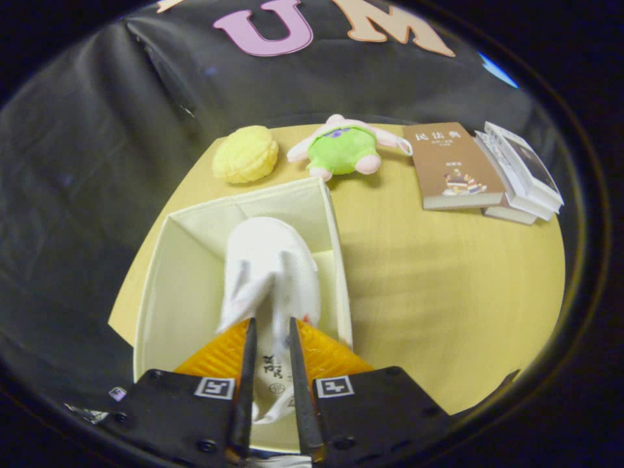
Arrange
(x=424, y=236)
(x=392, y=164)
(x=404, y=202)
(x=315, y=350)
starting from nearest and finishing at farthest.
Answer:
(x=315, y=350), (x=424, y=236), (x=404, y=202), (x=392, y=164)

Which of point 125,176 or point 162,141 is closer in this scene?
point 125,176

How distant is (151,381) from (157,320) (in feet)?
0.47

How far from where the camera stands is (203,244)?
25.0 centimetres

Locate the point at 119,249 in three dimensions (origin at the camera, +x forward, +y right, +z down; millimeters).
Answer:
(509, -655, 56)

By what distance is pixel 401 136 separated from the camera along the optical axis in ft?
1.63

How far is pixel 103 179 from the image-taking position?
0.41m

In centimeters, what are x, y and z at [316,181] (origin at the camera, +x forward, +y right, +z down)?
(18.7, 0.5, -5.5)

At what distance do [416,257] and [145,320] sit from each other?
1.189 feet

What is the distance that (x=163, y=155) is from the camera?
2.029ft

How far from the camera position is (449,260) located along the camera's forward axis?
0.29m

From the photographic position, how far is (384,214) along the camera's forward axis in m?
0.36

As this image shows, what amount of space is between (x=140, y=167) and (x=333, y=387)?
2.778 feet

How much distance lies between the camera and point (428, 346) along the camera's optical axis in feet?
0.74

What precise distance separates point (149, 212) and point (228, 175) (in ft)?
1.52

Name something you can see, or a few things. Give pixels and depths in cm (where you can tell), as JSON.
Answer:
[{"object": "white shoe", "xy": [270, 260]}, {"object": "brown book", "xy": [453, 166]}, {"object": "yellow knobbly plush", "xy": [246, 154], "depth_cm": 40.4}, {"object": "table", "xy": [439, 292], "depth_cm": 26.6}, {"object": "cream storage box", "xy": [160, 286], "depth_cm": 17.0}]

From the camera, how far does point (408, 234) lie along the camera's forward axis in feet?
1.08

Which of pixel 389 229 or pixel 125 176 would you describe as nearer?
pixel 389 229
